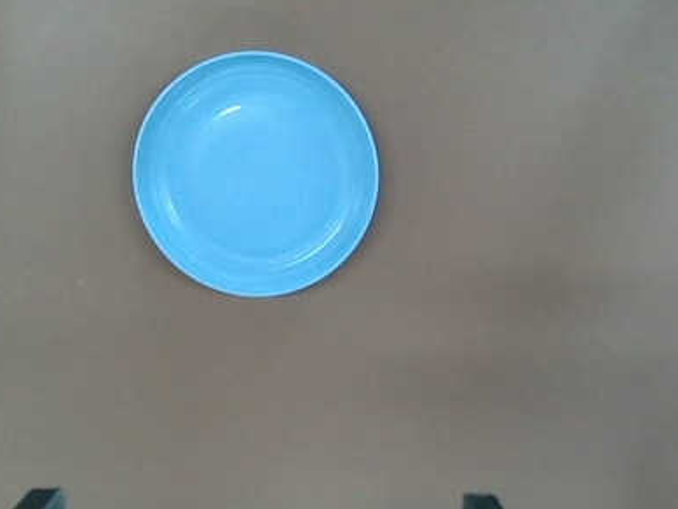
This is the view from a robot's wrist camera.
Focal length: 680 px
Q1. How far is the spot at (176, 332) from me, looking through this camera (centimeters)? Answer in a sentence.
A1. Along the camera's viewing axis, the spot at (176, 332) is 59.3 cm out.

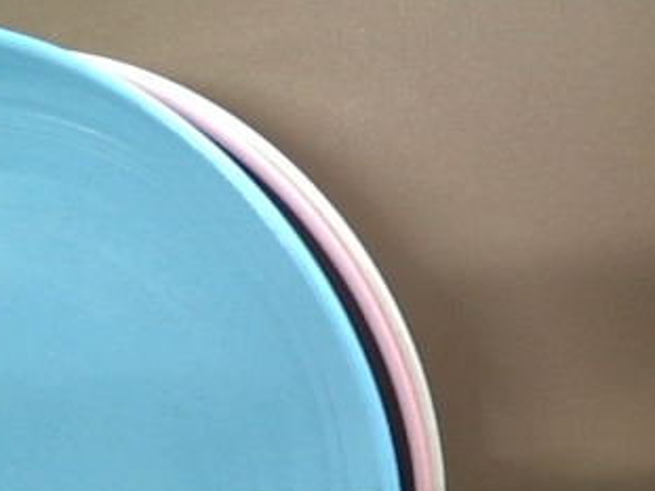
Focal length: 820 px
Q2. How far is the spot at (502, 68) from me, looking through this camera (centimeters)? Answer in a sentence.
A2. Along the camera's viewing axis, the spot at (502, 68) is 18.8 cm out.

